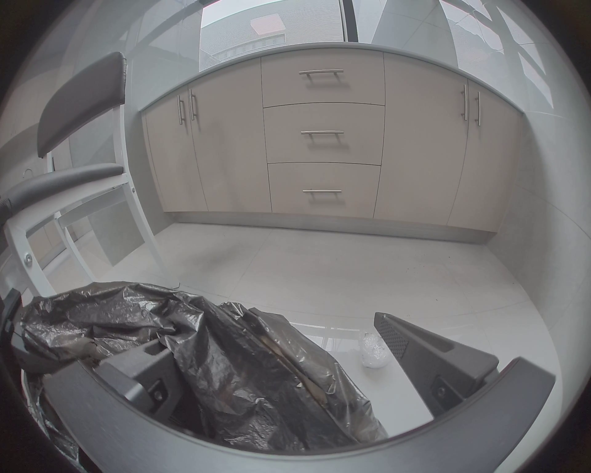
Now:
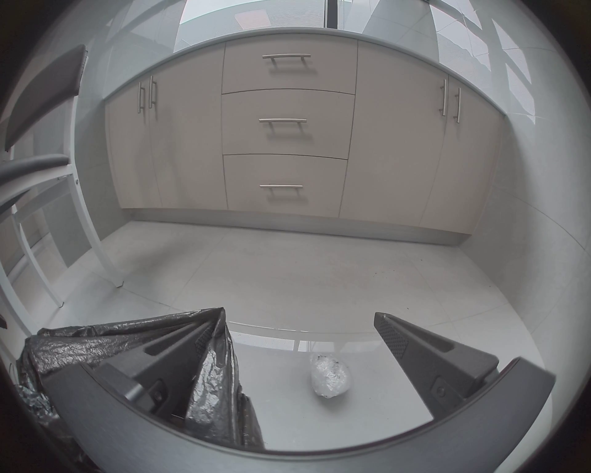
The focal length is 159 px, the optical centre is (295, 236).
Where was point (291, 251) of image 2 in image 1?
[331, 249]
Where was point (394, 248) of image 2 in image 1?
[424, 246]
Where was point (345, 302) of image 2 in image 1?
[382, 293]
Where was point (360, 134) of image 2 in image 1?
[391, 142]
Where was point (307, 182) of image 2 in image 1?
[344, 187]
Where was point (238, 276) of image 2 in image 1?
[287, 271]
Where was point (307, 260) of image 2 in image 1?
[346, 257]
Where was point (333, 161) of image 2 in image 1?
[368, 167]
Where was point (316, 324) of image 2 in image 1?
[359, 310]
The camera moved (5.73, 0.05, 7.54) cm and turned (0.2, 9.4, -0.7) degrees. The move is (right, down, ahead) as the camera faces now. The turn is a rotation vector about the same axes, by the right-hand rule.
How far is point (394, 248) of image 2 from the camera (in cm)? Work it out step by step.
Same point in image 1: (424, 246)
Lens distortion: too large to triangulate
Estimated depth ≈ 65.9 cm
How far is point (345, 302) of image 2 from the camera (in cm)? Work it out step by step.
Same point in image 1: (382, 293)
Lens distortion: too large to triangulate
Estimated depth ≈ 40.9 cm
